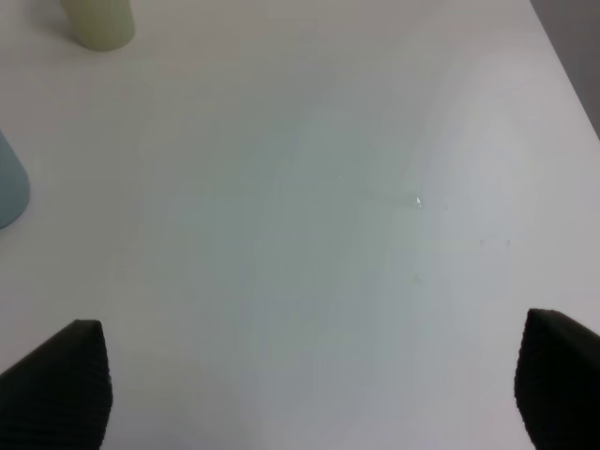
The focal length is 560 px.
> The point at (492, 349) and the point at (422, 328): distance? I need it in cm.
4.4
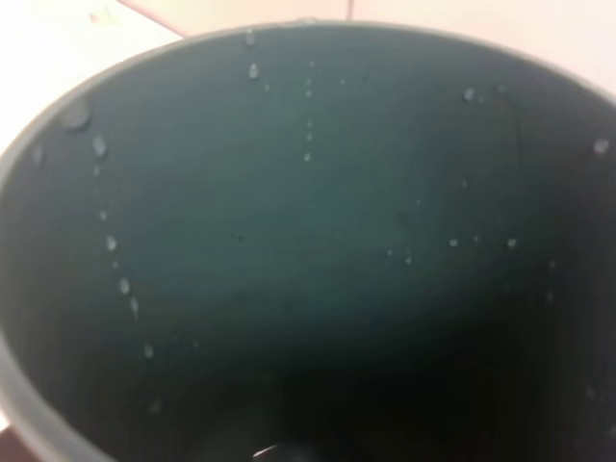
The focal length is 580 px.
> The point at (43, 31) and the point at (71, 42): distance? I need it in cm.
4.3
